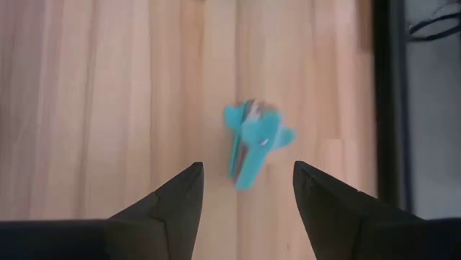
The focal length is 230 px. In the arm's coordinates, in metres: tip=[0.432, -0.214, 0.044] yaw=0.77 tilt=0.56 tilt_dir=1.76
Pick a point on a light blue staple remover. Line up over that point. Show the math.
Light blue staple remover: at (253, 119)
Where the gripper would land: (220, 166)
Gap right in the image ≈ 0.006 m
Gap up in the image ≈ 0.026 m
Image right, in the arm's axes = (cos(yaw), sin(yaw)) = (cos(0.77), sin(0.77)) = (0.718, 0.696)
Image up, in the arm's axes = (-sin(yaw), cos(yaw)) = (-0.696, 0.718)
Move = gap right × image right + gap up × image up = 0.006 × (0.718, 0.696) + 0.026 × (-0.696, 0.718) = (-0.014, 0.023) m
Goal = tip + move = (0.432, -0.214) + (-0.014, 0.023) = (0.418, -0.191) m
Length of the move = √((-0.014)² + 0.023²) = 0.027 m
Lined up to begin with (within 0.02 m)? 0.027 ≥ 0.02, so no
